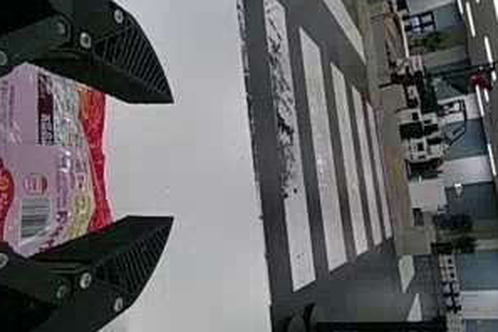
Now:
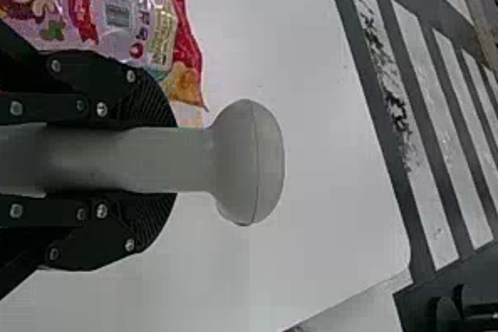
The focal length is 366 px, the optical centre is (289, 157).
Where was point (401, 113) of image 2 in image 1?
[289, 140]
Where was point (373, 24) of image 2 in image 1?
[279, 50]
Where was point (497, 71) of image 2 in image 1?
[376, 108]
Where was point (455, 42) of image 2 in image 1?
[347, 77]
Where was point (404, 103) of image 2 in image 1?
[294, 130]
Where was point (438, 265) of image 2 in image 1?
[296, 286]
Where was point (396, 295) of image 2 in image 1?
hidden
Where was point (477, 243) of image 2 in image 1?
[332, 265]
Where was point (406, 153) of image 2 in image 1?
[286, 180]
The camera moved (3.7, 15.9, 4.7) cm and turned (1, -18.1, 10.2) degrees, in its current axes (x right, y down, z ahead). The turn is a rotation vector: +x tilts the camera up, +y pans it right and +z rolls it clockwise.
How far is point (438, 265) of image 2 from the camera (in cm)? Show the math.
Match in image 1: (296, 286)
Lens distortion: small
Corrected for the turn = (296, 286) rotated by (-1, 18.1, -10.2) degrees = (442, 288)
Shift in y = 288 - 265 = 23 px
Pixels from centre = 288 - 157 = 131 px
Depth = (focal length × move down - pixels from centre × move ahead) / shift = (366 × 15.9 - 131 × 4.7) / 23 = (5819.4 - 615.7) / 23 = 5203.7 / 23 = 226.2 cm
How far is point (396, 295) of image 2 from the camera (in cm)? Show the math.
Match in image 1: hidden, so can't triangulate
Depth by eye ≈ 179.8 cm
